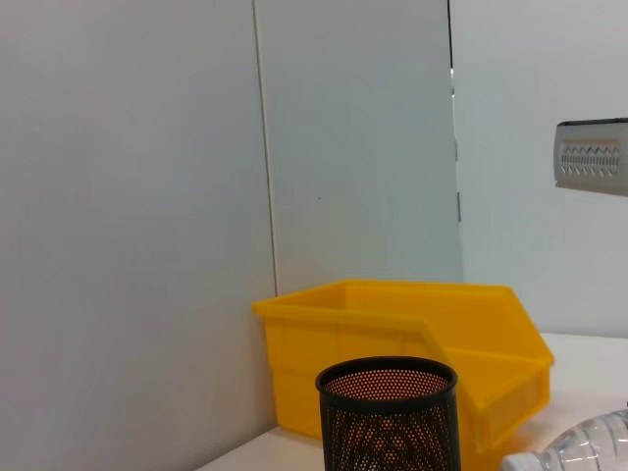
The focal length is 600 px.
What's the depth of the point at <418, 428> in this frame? 12.6 in, roughly.
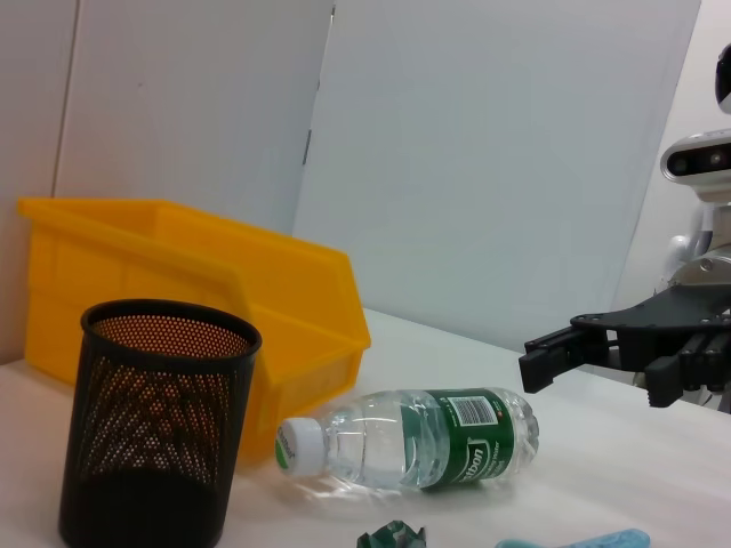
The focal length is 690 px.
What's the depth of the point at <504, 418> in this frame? 17.9 in, roughly.
